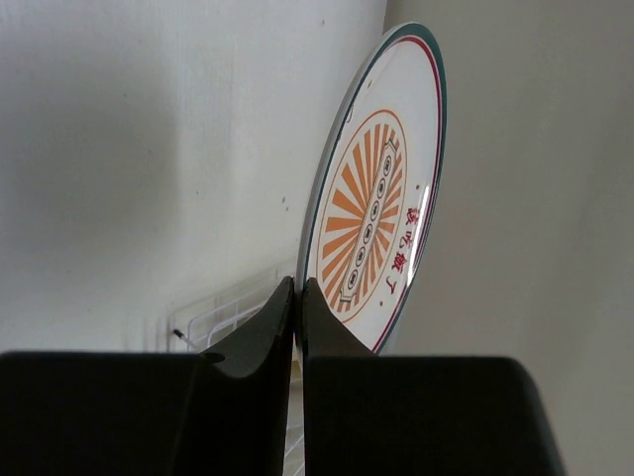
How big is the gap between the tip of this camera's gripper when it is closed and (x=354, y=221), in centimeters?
5.5

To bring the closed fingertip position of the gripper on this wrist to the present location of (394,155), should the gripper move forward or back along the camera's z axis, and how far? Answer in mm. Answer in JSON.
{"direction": "forward", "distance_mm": 65}

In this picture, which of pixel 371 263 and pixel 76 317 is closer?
pixel 371 263

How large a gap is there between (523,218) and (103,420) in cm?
60.9

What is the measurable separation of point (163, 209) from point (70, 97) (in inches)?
4.28

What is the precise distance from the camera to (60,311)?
273 millimetres

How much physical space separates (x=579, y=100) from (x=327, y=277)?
1.582 ft

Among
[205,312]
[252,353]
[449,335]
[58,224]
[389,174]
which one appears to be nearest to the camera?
[252,353]

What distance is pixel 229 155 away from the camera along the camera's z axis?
37.3cm

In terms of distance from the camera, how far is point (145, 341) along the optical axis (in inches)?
13.68

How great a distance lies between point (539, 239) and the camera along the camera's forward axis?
1.796 feet

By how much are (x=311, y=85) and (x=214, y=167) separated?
17.3cm

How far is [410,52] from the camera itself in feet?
0.583

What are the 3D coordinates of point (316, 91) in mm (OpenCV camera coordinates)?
(-1, -183, 467)

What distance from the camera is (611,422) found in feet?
1.838

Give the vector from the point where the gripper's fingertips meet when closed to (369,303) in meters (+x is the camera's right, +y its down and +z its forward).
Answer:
(0.038, 0.020, 0.085)

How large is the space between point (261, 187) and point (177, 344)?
0.606ft

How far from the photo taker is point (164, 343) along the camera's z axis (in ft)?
1.214

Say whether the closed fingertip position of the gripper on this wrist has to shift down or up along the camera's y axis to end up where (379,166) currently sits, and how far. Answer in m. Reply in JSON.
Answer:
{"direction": "up", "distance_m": 0.057}

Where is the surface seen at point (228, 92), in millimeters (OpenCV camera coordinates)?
(-80, -137, 349)

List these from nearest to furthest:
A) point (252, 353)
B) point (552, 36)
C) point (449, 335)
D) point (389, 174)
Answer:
point (252, 353) → point (389, 174) → point (552, 36) → point (449, 335)

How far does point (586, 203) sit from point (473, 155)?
16.0 centimetres

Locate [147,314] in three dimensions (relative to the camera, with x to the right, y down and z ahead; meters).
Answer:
(-0.150, 0.063, 0.341)

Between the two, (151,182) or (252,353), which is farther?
(151,182)

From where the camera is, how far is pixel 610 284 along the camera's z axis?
1.686ft

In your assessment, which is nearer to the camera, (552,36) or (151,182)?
(151,182)

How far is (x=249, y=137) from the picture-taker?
38.9 centimetres
